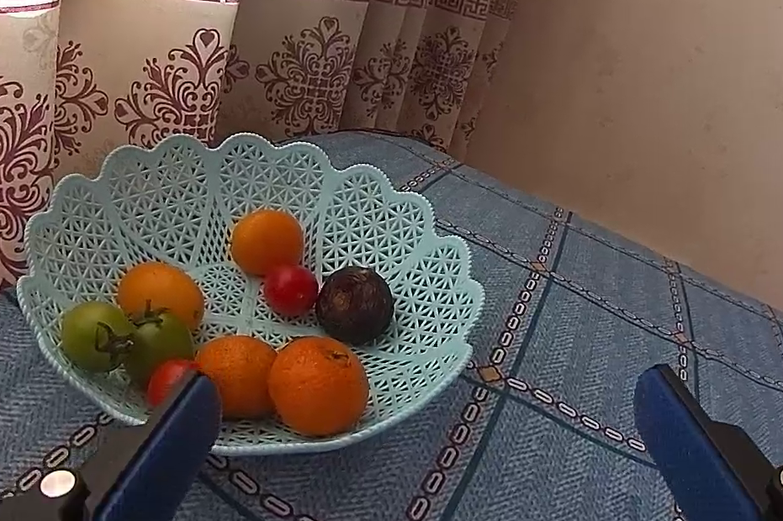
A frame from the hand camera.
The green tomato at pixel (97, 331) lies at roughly 15.6 centimetres from the camera.
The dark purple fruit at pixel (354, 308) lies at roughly 24.9 centimetres from the camera.
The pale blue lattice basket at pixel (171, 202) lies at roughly 27.8 centimetres from the camera.
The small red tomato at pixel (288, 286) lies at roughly 25.3 centimetres from the camera.
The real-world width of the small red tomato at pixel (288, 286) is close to 2.8 centimetres.
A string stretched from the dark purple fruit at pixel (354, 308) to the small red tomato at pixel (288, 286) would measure 3.6 centimetres.
